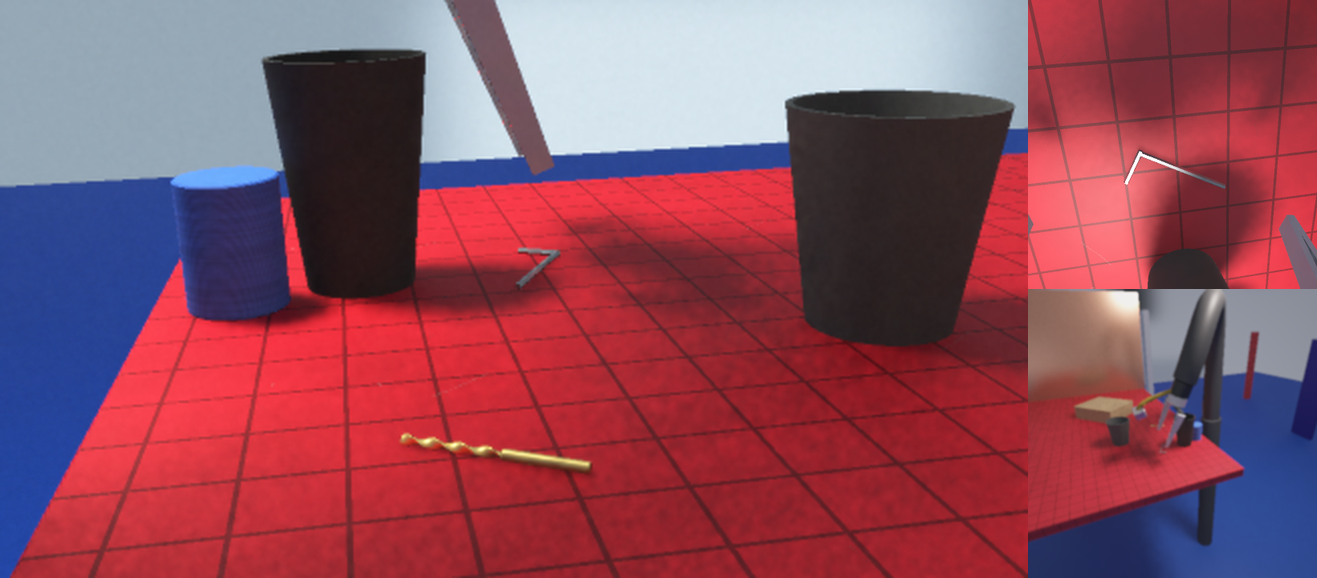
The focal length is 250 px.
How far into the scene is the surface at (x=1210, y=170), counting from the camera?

Approximately 15.9cm

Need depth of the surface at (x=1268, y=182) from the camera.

Approximately 16.8cm

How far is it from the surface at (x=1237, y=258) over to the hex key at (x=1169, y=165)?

Approximately 9.4cm

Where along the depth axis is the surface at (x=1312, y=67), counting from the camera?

Approximately 14.6cm

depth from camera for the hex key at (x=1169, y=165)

Approximately 15.0cm

